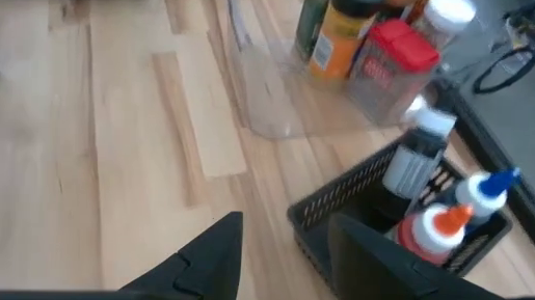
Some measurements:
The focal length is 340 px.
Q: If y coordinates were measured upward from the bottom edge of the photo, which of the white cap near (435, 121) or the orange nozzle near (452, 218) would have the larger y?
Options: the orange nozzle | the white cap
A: the white cap
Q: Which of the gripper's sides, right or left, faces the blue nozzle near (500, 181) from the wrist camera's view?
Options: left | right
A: right
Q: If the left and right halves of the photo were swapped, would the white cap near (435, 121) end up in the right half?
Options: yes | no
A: no
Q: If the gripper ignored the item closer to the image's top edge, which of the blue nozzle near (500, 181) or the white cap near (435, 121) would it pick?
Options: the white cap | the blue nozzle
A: the blue nozzle
